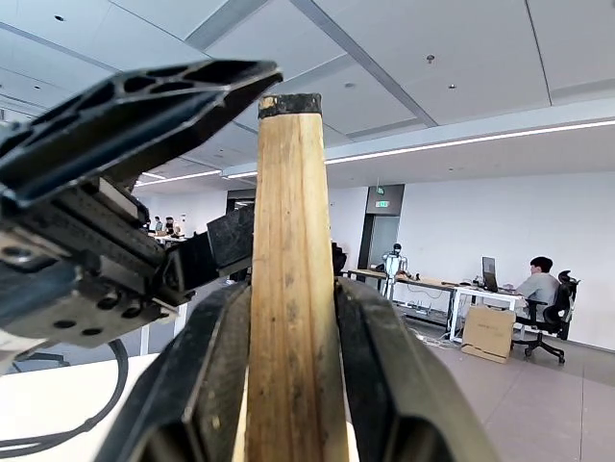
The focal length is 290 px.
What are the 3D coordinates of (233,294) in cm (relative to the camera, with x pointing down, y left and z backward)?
(1.1, 2.0, -8.4)

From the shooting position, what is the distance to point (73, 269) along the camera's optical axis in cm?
10.6

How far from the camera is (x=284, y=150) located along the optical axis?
0.103 meters

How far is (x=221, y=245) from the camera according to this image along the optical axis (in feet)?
0.472

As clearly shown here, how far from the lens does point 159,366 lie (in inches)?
2.45

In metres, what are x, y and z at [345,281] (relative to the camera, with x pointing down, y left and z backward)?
(0.008, -0.014, -0.093)

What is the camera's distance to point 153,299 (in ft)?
0.428

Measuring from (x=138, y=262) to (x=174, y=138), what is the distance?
0.069 metres

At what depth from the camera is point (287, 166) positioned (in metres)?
0.103

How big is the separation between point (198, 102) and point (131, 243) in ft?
0.252

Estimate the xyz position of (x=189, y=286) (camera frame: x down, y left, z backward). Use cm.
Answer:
(1.4, 5.4, -14.0)

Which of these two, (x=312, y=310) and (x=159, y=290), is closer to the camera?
(x=312, y=310)

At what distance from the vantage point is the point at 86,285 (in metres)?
0.106

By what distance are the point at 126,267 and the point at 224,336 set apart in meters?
0.081

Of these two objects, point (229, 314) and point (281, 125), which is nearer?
point (229, 314)

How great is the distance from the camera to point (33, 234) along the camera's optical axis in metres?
0.099

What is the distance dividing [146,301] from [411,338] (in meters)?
0.111

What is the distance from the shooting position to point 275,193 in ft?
0.335

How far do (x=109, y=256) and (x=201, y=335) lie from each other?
0.260 ft

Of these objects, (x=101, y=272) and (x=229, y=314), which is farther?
(x=101, y=272)

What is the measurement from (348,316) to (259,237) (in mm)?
41
